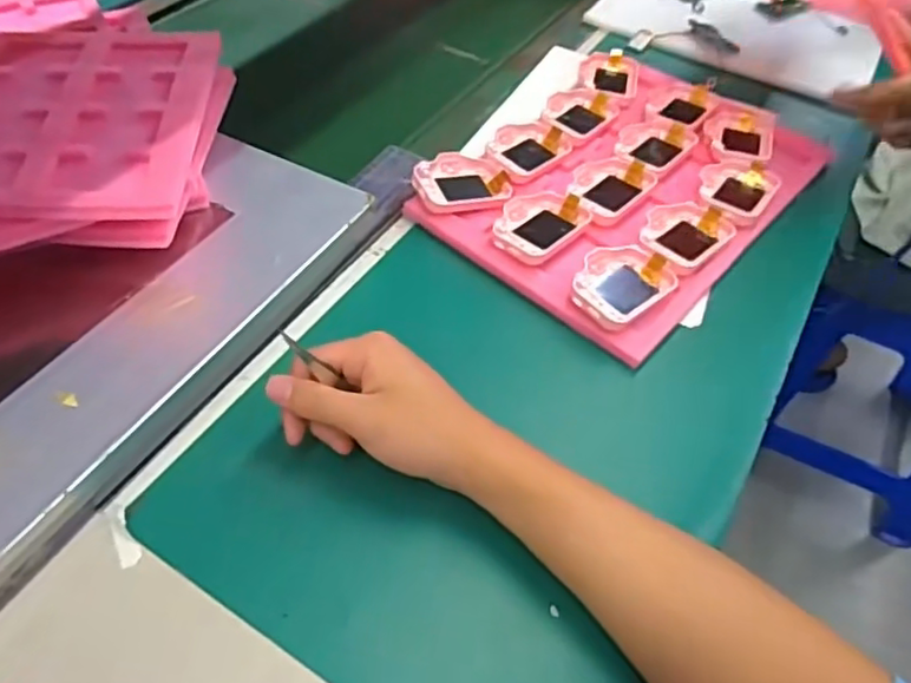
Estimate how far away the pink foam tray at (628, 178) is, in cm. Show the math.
Opposite edges: (416, 163), (669, 335)
Physical size ~ 27.6 cm
Apparent size = sqrt((669 - 416)**2 + (335 - 163)**2) = 306 px
Focal length ~ 740 px
Distance = focal length * physical size / apparent size = 740 * 27.6 / 306 = 66.7 cm
